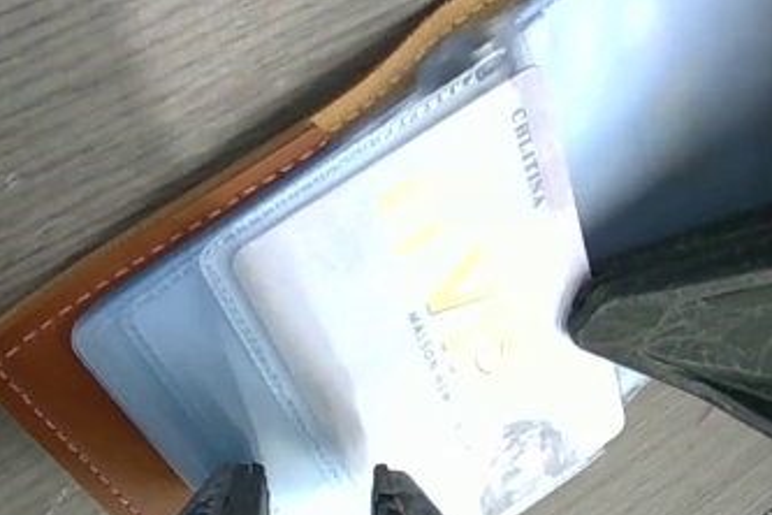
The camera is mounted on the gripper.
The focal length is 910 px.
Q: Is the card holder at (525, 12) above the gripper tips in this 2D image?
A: yes
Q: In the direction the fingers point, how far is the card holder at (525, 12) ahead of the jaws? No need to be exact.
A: ~4 centimetres
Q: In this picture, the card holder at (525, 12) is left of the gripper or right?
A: right
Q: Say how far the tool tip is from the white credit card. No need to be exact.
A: ~3 centimetres
